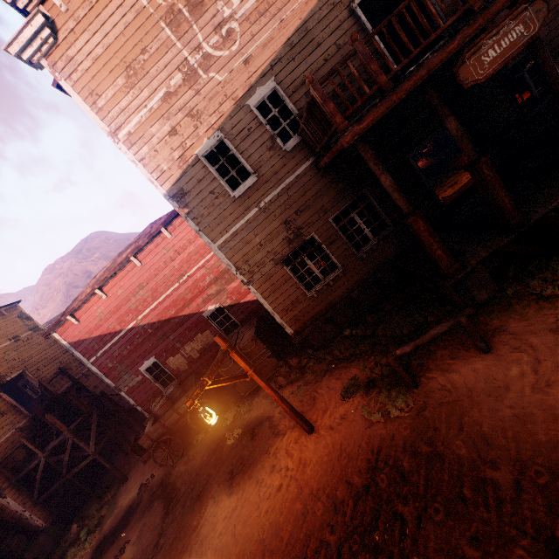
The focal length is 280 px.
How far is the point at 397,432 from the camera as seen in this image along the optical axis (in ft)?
17.4

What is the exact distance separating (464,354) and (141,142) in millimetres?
9674

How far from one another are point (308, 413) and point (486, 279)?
5417 millimetres

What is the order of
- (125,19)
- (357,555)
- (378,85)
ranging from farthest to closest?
(125,19)
(378,85)
(357,555)

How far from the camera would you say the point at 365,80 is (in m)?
7.77

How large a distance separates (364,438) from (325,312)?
13.7ft

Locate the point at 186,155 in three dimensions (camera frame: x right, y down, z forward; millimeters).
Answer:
(-2691, -3601, 8086)

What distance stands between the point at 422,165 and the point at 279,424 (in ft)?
52.6

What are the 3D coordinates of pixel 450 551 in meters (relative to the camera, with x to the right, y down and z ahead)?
(2.17, 3.45, 3.54)

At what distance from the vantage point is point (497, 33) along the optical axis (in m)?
4.77

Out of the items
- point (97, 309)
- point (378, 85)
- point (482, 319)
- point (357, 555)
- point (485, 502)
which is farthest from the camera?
point (97, 309)

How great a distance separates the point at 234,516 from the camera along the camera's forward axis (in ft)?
21.3

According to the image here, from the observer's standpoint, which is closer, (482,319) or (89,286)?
(482,319)

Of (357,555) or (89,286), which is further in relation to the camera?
(89,286)

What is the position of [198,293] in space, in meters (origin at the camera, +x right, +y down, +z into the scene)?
(-3.48, 0.58, 12.05)

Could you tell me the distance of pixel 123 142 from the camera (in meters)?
7.97

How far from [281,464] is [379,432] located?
2.67m

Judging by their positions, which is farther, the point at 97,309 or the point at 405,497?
the point at 97,309

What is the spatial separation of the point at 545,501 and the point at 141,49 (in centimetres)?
1189

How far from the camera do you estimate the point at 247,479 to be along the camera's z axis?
23.5 ft

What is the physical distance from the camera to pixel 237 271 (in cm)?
888

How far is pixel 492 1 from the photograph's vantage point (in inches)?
182

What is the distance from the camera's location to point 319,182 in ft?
27.4
